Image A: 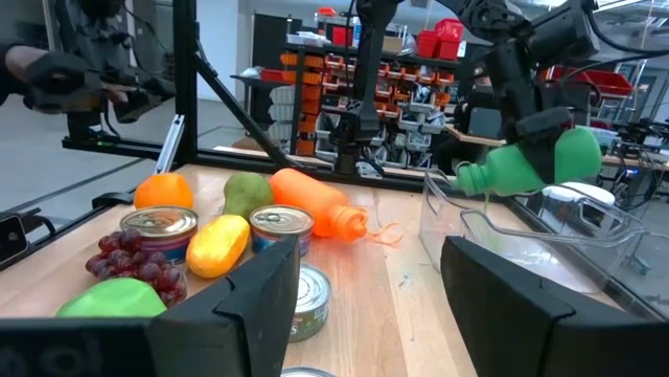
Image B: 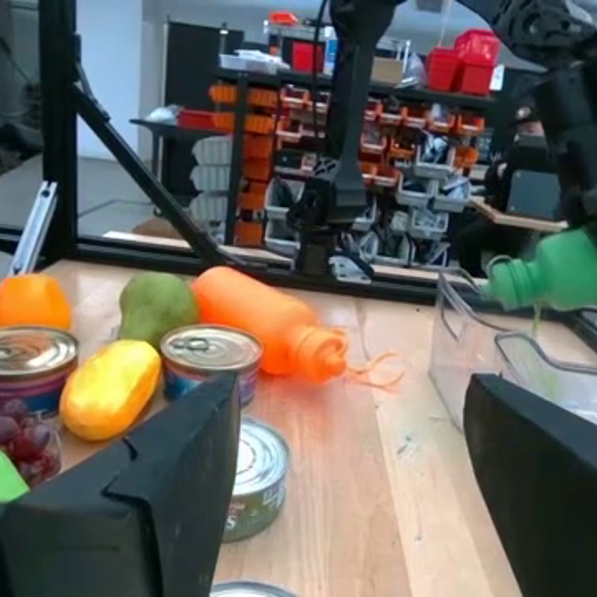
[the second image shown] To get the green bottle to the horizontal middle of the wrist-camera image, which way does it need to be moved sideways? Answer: left
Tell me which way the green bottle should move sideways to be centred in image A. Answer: left
